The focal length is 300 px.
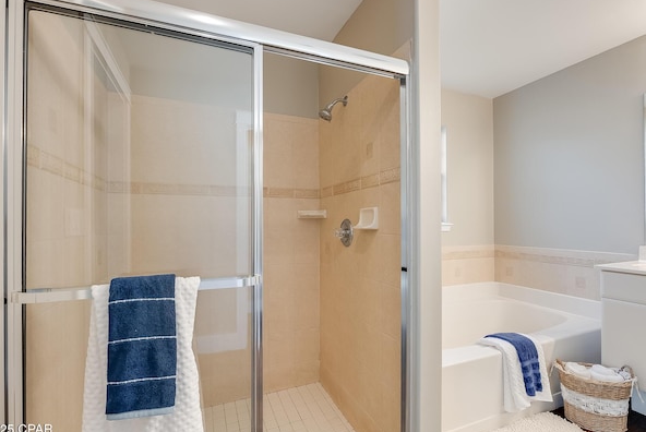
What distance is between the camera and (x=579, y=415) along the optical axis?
5.72 ft

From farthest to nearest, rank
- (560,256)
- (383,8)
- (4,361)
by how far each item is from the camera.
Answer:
(560,256), (383,8), (4,361)

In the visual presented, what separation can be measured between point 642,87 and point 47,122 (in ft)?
10.8

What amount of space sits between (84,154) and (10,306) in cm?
59

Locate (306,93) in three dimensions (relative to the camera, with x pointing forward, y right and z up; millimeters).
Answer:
(2347, -132, 957)

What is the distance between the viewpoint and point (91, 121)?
1.18 meters

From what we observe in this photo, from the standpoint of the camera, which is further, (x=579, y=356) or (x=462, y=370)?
(x=579, y=356)

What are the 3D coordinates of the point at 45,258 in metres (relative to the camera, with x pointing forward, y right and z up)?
(0.94, -0.86, -0.13)

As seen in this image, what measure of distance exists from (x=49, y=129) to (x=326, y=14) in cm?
159

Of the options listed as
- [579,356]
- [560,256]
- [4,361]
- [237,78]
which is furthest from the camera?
[560,256]

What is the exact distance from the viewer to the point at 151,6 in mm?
924

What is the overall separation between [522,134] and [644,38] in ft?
3.05

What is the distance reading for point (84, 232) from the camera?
1.13 metres

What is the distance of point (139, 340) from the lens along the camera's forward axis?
839 millimetres

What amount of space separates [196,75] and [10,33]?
49cm

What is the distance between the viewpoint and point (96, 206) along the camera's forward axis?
117 centimetres

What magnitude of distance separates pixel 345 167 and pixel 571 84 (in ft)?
6.80

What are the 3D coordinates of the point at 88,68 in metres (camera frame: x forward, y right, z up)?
(1.16, -0.90, 0.57)

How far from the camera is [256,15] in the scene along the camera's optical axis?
1.89 metres

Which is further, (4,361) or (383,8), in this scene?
(383,8)

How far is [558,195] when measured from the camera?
2.51 m

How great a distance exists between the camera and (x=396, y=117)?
54.2 inches

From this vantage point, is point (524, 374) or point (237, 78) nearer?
point (237, 78)
